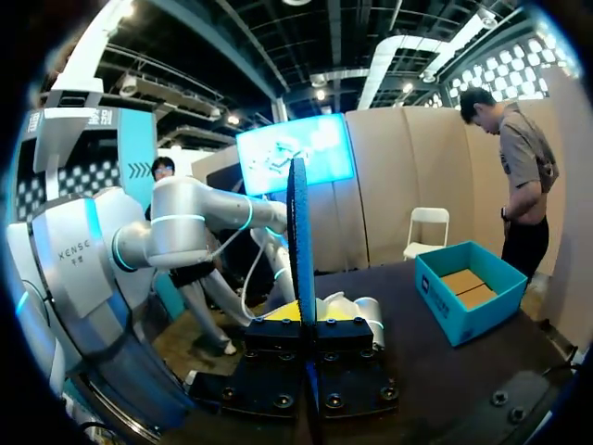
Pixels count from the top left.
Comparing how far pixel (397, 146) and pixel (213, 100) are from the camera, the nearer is pixel (397, 146).
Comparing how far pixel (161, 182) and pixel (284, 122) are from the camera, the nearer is pixel (161, 182).
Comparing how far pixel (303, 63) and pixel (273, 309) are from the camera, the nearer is pixel (273, 309).
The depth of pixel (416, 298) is 2.1 ft.
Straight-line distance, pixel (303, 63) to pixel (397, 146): 12.9 ft.
